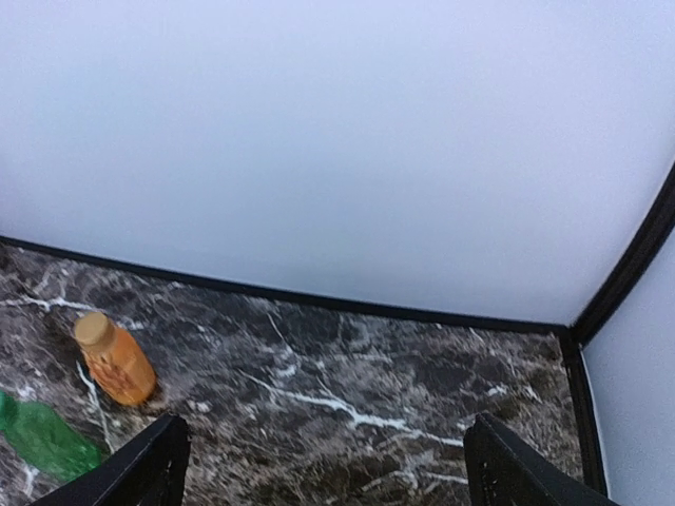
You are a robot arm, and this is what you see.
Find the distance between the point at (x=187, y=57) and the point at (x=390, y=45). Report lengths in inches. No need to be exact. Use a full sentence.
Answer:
The distance separating the point at (x=187, y=57) and the point at (x=390, y=45) is roughly 8 inches.
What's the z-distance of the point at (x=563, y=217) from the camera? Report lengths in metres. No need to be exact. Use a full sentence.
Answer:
The point at (x=563, y=217) appears at a camera distance of 0.37 metres.
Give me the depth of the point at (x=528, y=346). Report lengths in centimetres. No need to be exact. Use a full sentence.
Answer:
From the lens, the point at (x=528, y=346) is about 43 centimetres away.
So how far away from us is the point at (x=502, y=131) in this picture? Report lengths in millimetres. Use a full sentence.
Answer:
The point at (x=502, y=131) appears at a camera distance of 318 millimetres.
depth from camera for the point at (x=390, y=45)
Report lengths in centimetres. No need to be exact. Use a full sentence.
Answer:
The point at (x=390, y=45) sits 29 centimetres from the camera.
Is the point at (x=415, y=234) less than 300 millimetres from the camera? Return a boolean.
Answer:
false
